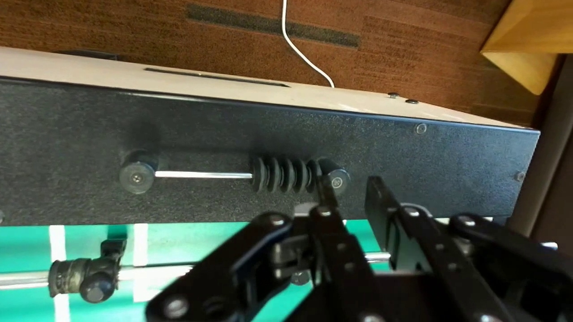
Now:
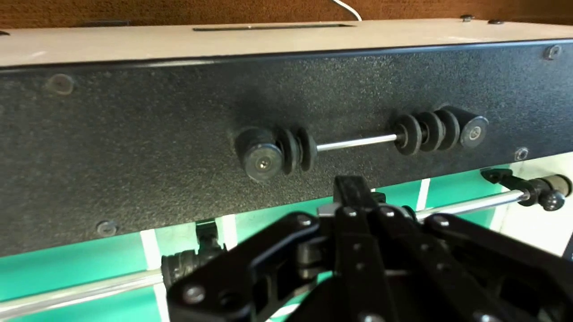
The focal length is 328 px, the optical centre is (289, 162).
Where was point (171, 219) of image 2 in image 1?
[57, 219]
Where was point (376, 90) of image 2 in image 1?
[258, 136]
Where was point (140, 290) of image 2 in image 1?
[41, 298]
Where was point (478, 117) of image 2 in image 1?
[339, 169]
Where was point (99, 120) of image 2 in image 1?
[4, 123]
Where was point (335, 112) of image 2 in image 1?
[220, 148]
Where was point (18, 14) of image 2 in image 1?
[14, 34]
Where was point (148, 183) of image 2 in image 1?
[41, 182]
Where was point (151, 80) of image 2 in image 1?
[56, 98]
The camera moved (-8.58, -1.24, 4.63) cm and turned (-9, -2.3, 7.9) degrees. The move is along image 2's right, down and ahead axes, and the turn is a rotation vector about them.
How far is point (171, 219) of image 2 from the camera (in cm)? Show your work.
Same point in image 1: (57, 219)
Lens distortion: small
With the camera's turn undone = (57, 219) rotated by (9, 2.3, -7.9) degrees = (87, 195)
Shift in x = 87 - 171 = -84 px
Pixels from centre = 87 - 289 = -202 px
Depth = (focal length * move right - pixels from centre * move ahead) / shift = (328 * (-8.58) - (-202) * 4.63) / (-84) = (-2814.24 - (-935.26)) / (-84) = -1878.98 / (-84) = 22.4 cm
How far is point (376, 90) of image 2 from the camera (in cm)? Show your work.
Same point in image 1: (258, 136)
Lens distortion: small
With the camera's turn undone = (258, 136) rotated by (9, 2.3, -7.9) degrees = (264, 87)
Shift in x = 264 - 376 = -112 px
Pixels from centre = 264 - 289 = -25 px
Depth = (focal length * move right - pixels from centre * move ahead) / shift = (328 * (-8.58) - (-25) * 4.63) / (-112) = (-2814.24 - (-115.75)) / (-112) = -2698.49 / (-112) = 24.1 cm
